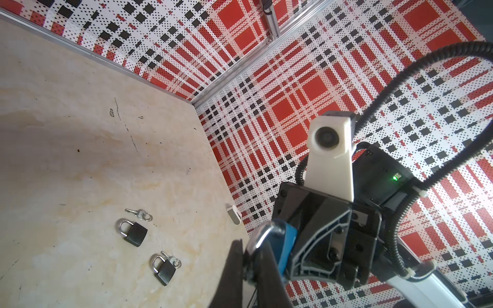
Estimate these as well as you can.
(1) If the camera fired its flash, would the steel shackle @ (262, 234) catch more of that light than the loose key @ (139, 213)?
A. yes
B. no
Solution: A
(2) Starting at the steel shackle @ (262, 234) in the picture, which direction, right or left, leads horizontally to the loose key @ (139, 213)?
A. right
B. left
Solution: B
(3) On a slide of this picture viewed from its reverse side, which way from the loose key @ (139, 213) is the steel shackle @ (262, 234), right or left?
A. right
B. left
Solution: B
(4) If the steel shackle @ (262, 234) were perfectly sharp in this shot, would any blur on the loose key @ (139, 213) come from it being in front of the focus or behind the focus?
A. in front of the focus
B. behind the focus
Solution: B
